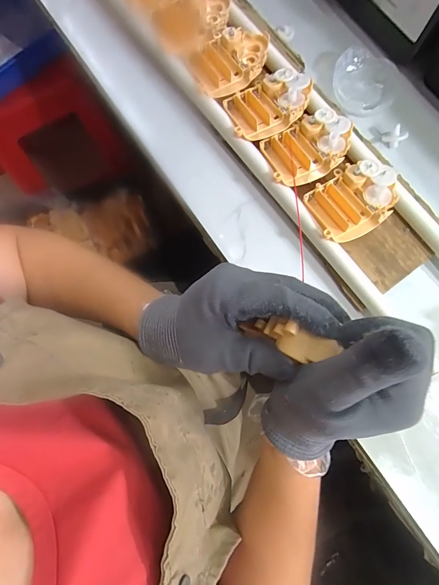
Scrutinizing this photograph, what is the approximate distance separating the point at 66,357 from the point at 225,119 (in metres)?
0.30

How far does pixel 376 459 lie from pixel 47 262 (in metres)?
0.37

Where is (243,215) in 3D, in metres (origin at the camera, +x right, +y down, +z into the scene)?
(0.028, -0.090, 0.369)

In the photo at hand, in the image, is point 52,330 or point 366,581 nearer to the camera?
point 52,330

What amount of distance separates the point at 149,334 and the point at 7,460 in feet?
0.35

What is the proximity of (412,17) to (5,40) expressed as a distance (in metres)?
0.90

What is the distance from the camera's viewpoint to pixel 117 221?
1.03m

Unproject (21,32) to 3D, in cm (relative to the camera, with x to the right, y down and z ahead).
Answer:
(-48.3, -63.4, 77.6)

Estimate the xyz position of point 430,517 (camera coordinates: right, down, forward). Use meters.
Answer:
(0.207, 0.221, 0.308)

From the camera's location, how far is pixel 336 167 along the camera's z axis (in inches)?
13.66

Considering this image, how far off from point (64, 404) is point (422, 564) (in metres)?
0.47

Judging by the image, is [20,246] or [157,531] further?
[20,246]

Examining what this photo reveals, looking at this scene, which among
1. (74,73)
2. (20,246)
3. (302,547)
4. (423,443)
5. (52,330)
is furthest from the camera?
(74,73)

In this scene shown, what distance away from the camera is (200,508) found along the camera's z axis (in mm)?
204

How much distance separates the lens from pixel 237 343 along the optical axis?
0.672 ft

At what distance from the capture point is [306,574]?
0.24 m

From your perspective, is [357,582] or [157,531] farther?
[357,582]

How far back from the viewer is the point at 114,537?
0.17m

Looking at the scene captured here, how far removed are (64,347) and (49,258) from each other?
11.3 centimetres

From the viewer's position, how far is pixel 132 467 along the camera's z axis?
0.19 metres

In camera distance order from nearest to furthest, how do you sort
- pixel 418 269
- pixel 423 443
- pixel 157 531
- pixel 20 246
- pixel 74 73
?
pixel 157 531
pixel 20 246
pixel 423 443
pixel 418 269
pixel 74 73

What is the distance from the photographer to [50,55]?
737mm

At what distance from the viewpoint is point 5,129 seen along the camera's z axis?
2.607 ft
